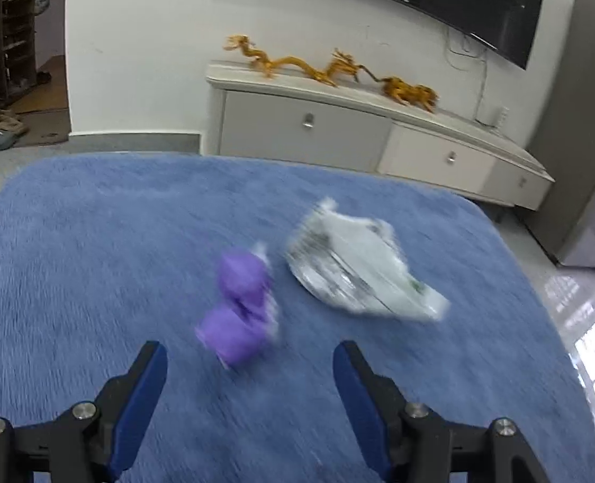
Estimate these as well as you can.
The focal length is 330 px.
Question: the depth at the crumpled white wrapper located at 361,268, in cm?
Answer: 21.0 cm.

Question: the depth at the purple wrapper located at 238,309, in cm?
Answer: 16.7 cm.

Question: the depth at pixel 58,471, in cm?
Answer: 4.1 cm.

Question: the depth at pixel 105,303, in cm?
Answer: 17.4 cm.

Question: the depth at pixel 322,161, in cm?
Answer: 112.7 cm.

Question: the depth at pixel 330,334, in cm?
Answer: 20.0 cm.

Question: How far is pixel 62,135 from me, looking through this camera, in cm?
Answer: Maybe 125.3 cm.

